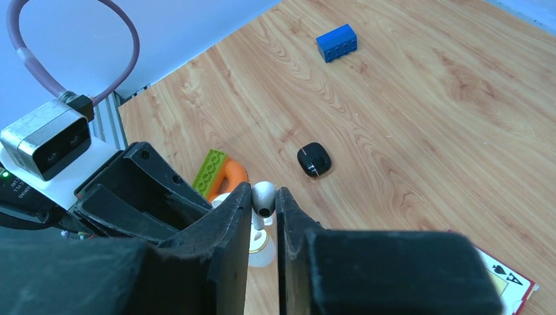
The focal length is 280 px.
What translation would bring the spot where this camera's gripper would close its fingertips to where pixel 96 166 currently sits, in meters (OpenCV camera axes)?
(-0.131, -0.010, 0.065)

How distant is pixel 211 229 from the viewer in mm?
86

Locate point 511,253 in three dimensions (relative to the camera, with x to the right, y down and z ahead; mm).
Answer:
(276, 114, 325)

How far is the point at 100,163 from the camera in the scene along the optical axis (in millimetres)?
217

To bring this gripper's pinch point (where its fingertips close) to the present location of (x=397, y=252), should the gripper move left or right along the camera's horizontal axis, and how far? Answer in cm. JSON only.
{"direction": "right", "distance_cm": 2.0}

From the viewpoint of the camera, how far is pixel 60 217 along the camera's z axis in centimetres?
27.0

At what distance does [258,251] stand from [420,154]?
1.029 ft

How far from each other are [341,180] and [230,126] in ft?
0.755

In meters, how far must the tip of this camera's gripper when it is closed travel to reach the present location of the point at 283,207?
0.043

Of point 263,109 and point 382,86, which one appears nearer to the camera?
point 382,86

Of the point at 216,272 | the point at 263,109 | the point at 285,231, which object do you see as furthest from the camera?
the point at 263,109

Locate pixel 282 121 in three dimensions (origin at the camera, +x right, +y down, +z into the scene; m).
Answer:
(0.014, -0.060, 0.499)

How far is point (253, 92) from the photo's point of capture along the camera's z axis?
54.9 centimetres

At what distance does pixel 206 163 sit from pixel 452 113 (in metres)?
0.389

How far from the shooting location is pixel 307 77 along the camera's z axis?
52.8 centimetres

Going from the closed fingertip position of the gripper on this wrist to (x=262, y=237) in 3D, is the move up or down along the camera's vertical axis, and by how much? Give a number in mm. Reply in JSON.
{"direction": "down", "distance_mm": 39}

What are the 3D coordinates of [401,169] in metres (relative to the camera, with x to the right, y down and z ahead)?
(0.182, 0.020, 0.403)

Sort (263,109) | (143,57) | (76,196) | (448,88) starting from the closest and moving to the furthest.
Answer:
(76,196) < (448,88) < (263,109) < (143,57)

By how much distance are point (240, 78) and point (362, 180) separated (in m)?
0.322

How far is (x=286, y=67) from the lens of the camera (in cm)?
55.5

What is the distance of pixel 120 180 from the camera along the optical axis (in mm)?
220

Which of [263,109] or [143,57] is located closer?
[263,109]

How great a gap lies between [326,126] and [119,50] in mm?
504

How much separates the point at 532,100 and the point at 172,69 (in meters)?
0.720

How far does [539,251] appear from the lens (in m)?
0.318

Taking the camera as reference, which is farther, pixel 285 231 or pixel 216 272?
pixel 285 231

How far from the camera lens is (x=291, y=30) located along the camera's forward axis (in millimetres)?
597
